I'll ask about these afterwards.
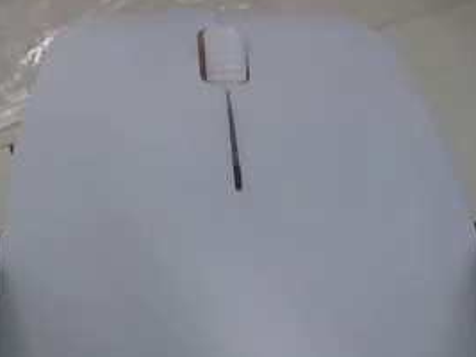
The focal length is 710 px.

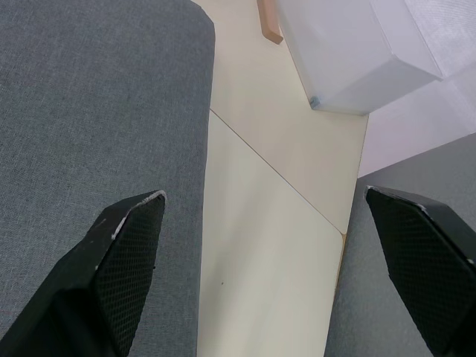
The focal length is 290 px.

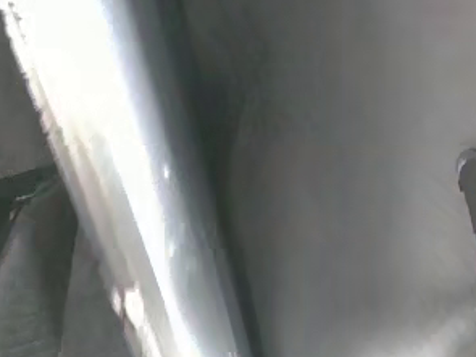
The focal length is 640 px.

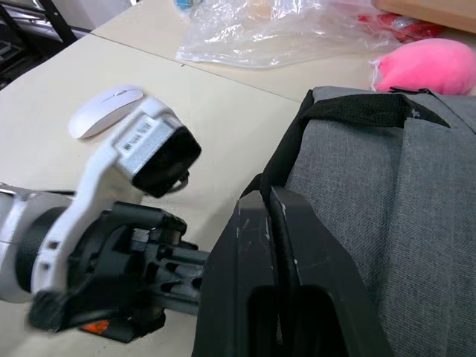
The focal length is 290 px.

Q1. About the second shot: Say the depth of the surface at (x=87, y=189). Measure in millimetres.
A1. 155 mm

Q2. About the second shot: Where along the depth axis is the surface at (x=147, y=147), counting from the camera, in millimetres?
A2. 186 mm

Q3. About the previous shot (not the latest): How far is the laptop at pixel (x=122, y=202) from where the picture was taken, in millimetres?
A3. 74 mm

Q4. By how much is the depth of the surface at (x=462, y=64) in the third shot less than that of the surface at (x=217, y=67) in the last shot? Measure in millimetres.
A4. 307 mm

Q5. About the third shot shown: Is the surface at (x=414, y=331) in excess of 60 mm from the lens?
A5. yes

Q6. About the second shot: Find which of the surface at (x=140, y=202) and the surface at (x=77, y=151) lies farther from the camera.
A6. the surface at (x=77, y=151)

